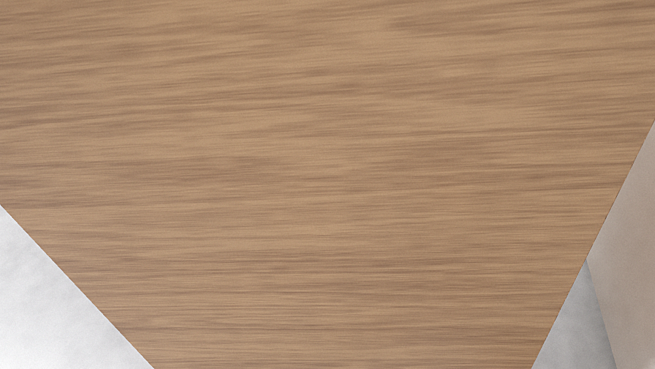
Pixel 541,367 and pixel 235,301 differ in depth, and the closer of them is pixel 235,301.
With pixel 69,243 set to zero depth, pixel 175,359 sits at one hundred forty-eight millimetres.
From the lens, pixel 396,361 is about four hundred sixty-one millimetres away.
